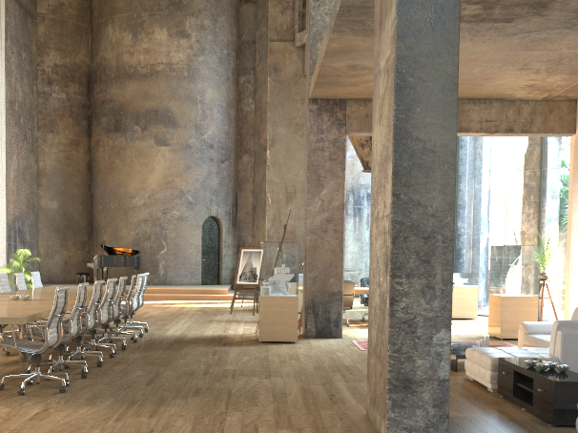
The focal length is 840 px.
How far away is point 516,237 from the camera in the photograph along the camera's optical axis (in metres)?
34.0

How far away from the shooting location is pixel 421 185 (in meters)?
6.01

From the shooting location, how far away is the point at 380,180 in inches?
260

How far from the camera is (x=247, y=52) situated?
2930 centimetres

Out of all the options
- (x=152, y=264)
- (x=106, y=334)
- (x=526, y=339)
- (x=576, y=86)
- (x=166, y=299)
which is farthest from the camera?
(x=152, y=264)

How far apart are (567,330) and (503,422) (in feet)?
6.68

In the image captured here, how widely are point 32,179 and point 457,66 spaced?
22.5 m

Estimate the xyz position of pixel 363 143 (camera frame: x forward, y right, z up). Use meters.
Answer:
(22.87, 1.98, 1.91)

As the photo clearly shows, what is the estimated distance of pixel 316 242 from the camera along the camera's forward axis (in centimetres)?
1367

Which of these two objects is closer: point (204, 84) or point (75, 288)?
point (75, 288)

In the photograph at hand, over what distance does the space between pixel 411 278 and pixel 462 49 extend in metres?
5.33

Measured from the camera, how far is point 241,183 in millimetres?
29074

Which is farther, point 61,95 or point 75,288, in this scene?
point 61,95

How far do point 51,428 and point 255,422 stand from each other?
160 centimetres

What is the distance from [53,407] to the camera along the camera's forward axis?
7.04 m

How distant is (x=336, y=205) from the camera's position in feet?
45.0

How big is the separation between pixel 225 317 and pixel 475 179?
1504cm

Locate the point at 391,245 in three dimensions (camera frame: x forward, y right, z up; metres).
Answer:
(5.99, 0.72, -0.21)

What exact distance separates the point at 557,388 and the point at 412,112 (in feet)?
8.25

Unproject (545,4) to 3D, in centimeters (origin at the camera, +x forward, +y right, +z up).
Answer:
(671, 193, 159)

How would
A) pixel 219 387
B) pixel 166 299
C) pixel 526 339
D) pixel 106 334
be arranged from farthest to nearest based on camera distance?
pixel 166 299 → pixel 106 334 → pixel 526 339 → pixel 219 387

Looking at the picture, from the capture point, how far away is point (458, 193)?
94.0 ft

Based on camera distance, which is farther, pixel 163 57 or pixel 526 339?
pixel 163 57
